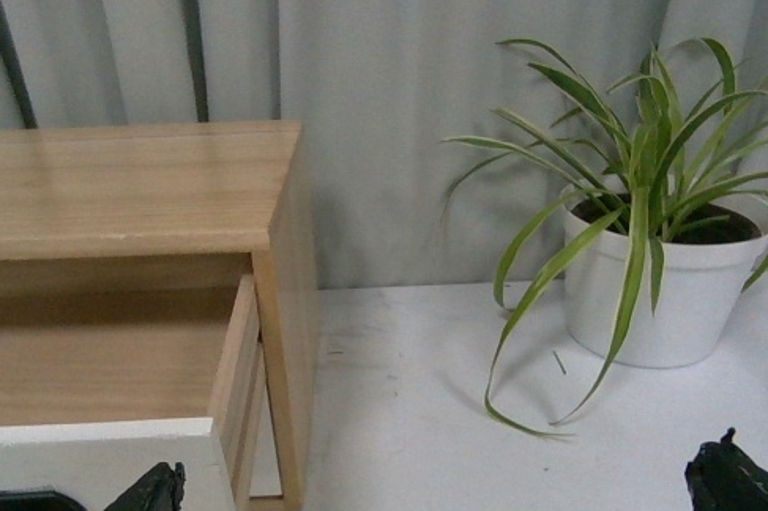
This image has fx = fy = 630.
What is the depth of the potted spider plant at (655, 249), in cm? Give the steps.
Physical span ≈ 29.1 cm
Opposite edges: (652, 48), (658, 367)
Span in the image = √((658 − 652)² + (367 − 48)²) = 319 px
Depth = focal length × physical span ÷ span in the image = 630 × 29.1 ÷ 319 = 57.5 cm
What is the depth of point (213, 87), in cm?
59.0
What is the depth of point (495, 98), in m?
0.613
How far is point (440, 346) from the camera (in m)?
0.623
